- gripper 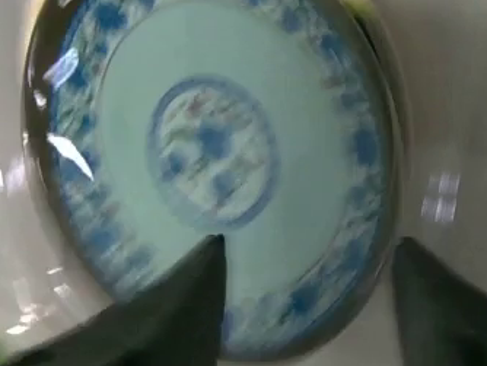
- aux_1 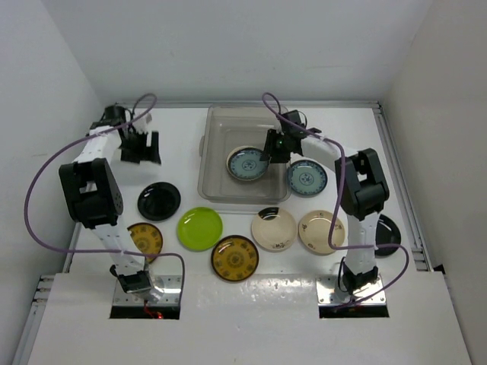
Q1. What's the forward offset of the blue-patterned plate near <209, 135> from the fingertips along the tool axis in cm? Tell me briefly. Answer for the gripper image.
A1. 5.1 centimeters or so.

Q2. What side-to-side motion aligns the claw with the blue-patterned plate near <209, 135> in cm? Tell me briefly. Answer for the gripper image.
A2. 3.4 centimeters left or so.

